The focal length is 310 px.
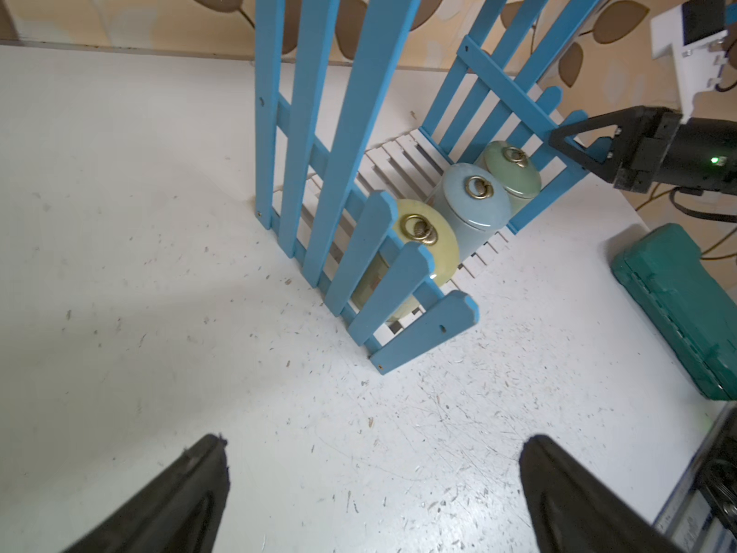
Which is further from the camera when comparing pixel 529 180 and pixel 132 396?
pixel 529 180

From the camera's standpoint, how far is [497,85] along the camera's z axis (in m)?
0.373

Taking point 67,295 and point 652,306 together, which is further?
point 652,306

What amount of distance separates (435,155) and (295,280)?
0.287m

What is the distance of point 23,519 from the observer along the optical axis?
7.67 inches

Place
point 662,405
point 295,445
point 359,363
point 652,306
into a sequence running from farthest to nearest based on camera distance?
1. point 652,306
2. point 662,405
3. point 359,363
4. point 295,445

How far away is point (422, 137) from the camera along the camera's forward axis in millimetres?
469

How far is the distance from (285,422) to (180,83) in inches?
15.22

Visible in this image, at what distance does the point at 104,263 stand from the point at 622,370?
609 millimetres

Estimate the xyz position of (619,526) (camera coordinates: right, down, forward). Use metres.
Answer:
(0.050, 0.047, 0.060)

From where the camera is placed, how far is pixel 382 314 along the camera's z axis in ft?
0.798

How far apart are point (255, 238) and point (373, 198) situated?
0.599 ft

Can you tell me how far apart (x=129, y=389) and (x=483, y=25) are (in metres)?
0.495

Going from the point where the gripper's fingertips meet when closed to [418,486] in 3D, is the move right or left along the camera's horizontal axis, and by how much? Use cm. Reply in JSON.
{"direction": "right", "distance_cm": 4.2}

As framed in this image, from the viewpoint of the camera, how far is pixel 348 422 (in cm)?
27.6

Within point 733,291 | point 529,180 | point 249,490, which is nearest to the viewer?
point 249,490

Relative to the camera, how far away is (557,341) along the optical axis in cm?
39.9

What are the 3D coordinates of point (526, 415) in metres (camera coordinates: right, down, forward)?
(0.175, 0.144, 0.337)

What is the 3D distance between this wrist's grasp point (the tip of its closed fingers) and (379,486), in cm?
20.4

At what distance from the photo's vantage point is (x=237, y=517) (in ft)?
0.742

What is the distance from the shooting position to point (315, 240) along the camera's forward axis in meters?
0.259

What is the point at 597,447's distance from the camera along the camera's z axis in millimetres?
350

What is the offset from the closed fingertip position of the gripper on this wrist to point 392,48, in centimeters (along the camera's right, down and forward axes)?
(0.8, -14.4, 4.0)

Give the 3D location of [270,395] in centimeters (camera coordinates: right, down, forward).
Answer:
(-8.3, 9.4, 26.6)

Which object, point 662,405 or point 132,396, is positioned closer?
point 132,396

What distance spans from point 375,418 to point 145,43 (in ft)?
1.659

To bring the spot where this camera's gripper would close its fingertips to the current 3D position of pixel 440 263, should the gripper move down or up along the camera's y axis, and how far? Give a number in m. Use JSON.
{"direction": "up", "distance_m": 0.060}
